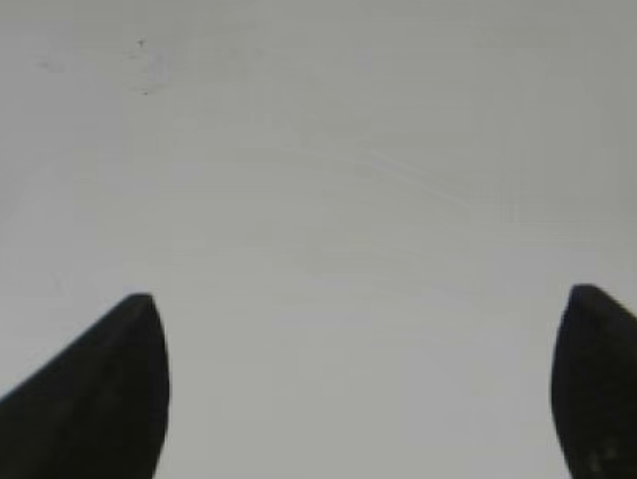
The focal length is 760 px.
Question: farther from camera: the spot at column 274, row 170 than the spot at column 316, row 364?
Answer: Yes.

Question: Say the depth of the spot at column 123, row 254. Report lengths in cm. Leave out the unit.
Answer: 37.1

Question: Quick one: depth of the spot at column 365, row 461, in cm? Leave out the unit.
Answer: 32.6

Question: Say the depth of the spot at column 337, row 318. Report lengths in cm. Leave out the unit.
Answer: 36.1

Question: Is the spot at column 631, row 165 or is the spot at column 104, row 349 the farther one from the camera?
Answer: spot at column 631, row 165

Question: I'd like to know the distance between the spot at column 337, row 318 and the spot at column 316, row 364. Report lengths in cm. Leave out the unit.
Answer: 2.5

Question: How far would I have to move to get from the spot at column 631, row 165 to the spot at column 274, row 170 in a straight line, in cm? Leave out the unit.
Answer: 20.5

